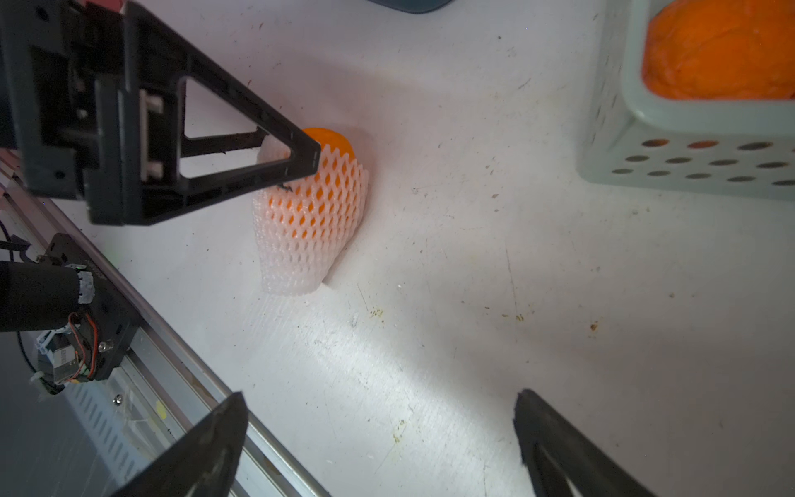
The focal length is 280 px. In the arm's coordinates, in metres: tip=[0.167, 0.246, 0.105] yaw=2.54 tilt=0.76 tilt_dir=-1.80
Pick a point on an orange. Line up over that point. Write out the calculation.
Orange: at (705, 30)
Where the gripper would land: (431, 365)
Gap right in the picture ~ 0.128 m
Gap up in the picture ~ 0.137 m
Picture right, in the arm's axes = (cos(yaw), sin(yaw)) = (cos(2.54), sin(2.54)) = (-0.824, 0.566)
Picture up, in the arm's axes = (-sin(yaw), cos(yaw)) = (-0.566, -0.824)
Move = gap right * picture right + gap up * picture up = 0.128 * (-0.824, 0.566) + 0.137 * (-0.566, -0.824) = (-0.183, -0.040) m
New position = tip + move = (0.167, 0.246) + (-0.183, -0.040) = (-0.016, 0.206) m
Length of the move = sqrt((-0.183)**2 + (-0.040)**2) = 0.187 m
Lined up already (within 0.02 m)? 0.187 >= 0.02, so no
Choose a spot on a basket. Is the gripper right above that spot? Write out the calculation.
Basket: at (639, 140)
Where the gripper would land: (431, 365)
Gap right in the picture ~ 0.098 m
Gap up in the picture ~ 0.094 m
Picture right, in the arm's axes = (cos(yaw), sin(yaw)) = (cos(2.54), sin(2.54)) = (-0.824, 0.566)
Picture up, in the arm's axes = (-sin(yaw), cos(yaw)) = (-0.566, -0.824)
Move = gap right * picture right + gap up * picture up = 0.098 * (-0.824, 0.566) + 0.094 * (-0.566, -0.824) = (-0.134, -0.022) m
New position = tip + move = (0.167, 0.246) + (-0.134, -0.022) = (0.033, 0.224) m
Length of the move = sqrt((-0.134)**2 + (-0.022)**2) = 0.136 m
Lined up (within 0.02 m)? 0.136 >= 0.02, so no
